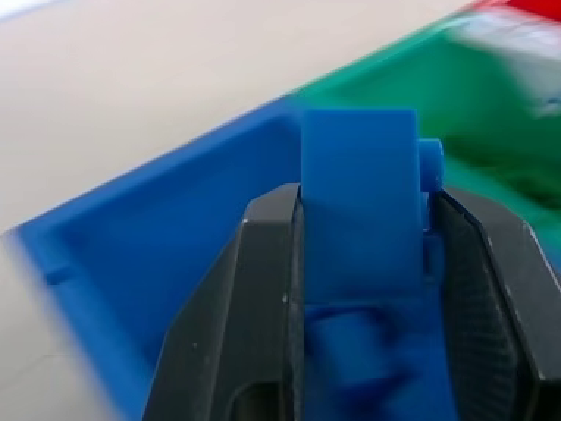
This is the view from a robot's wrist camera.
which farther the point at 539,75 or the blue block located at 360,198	the point at 539,75
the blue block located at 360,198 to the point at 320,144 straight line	0.4 inches
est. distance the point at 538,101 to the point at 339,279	8.6 inches
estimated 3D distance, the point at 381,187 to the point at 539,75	8.2 inches
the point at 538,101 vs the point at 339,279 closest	the point at 339,279
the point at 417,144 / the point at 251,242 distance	1.3 inches
